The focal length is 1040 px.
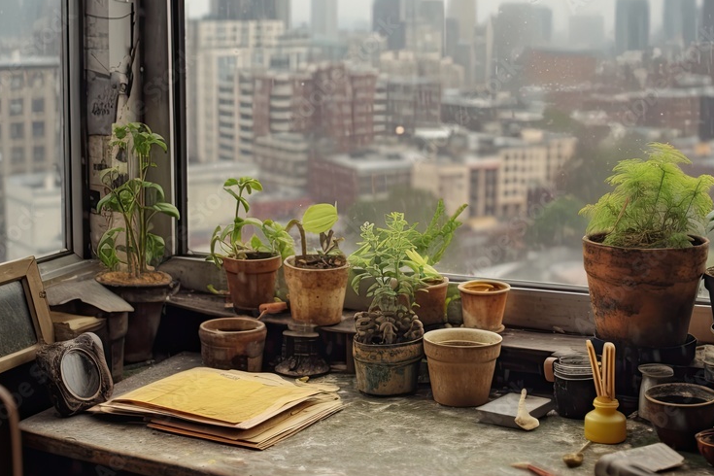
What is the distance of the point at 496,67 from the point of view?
9.46 feet

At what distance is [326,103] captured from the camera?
125 inches

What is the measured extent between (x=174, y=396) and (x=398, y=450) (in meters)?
0.62

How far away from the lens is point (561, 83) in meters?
2.81

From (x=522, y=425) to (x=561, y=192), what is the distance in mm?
716

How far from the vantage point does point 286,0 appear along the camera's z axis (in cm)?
318

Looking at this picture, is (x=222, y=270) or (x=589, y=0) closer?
(x=589, y=0)

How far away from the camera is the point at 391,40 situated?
9.95ft

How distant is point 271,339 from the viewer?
3.08 m

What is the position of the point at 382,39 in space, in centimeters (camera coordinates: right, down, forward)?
(7, -58, 305)

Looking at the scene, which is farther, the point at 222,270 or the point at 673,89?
the point at 222,270

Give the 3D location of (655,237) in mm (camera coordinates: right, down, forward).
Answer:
(728, -1, 2511)

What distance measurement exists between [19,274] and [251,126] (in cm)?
87

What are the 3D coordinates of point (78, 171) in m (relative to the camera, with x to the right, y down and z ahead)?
(-0.86, -0.20, 3.24)

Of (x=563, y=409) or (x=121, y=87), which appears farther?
(x=121, y=87)

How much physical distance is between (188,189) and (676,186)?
1594 mm

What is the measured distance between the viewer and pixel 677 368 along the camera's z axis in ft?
8.21

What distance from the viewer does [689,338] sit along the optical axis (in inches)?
101

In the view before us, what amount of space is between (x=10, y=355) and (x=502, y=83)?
1.49 m

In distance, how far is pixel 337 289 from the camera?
9.67ft

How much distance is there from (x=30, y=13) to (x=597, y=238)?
1745 mm
